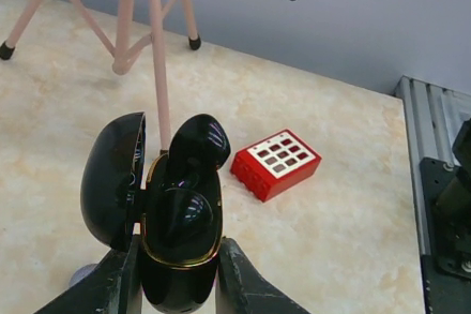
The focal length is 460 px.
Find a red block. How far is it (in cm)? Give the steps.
Location: (277, 161)
Edge pixels: (262, 140), (288, 187)
Size in the image = √((288 - 262)² + (187 - 140)²) = 54 px
Actual size ≈ 7.0 cm
Depth = focal length × actual size / size in the image = 460 × 7.0 / 54 = 59.6 cm
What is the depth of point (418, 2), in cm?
72.3
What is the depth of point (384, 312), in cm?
49.4
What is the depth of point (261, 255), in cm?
51.8
